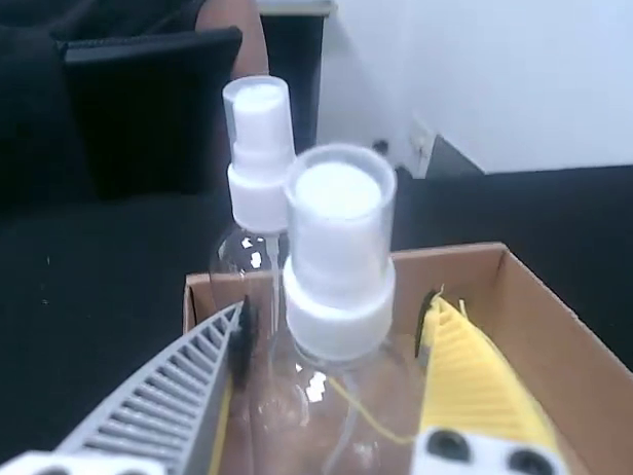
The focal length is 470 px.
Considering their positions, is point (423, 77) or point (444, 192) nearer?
point (444, 192)

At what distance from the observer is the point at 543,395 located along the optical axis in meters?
0.217

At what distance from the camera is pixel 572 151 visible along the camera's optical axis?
90.1 centimetres

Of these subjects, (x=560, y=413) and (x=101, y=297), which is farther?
(x=101, y=297)

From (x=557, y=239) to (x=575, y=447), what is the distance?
18.7cm

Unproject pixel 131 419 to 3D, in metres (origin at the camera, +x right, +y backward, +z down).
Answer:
(-0.033, -0.082, 0.032)

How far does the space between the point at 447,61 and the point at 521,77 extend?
31.7 cm

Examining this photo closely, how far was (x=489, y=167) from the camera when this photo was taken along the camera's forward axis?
45.62 inches

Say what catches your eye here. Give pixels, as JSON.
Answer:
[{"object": "upright capped bottle", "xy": [338, 248]}]

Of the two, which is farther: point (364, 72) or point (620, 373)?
point (364, 72)

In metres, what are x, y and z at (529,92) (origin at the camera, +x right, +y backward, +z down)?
(0.445, -0.993, -0.304)

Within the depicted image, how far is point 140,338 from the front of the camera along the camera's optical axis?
24.9cm

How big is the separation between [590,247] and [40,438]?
1.175 ft

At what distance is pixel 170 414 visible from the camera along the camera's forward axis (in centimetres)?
8.6

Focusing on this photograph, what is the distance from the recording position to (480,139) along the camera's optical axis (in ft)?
3.885

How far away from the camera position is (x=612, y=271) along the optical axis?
1.058ft

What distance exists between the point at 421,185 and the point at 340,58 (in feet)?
4.486

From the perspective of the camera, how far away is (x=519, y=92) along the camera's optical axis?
102.1 cm
